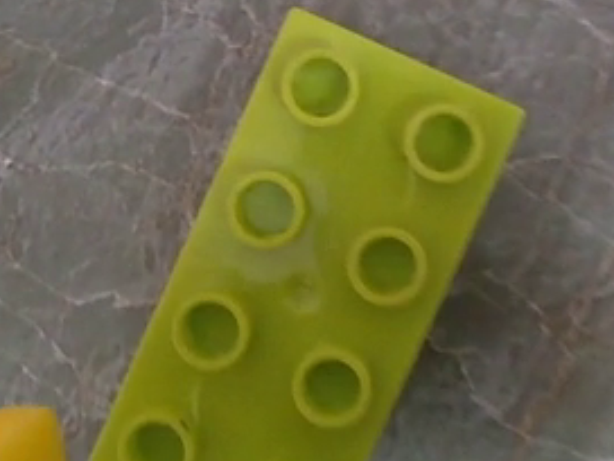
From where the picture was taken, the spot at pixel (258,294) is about 11 centimetres away.
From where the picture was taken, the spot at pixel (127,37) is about 13 centimetres away.
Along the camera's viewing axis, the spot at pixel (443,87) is 11 centimetres out.
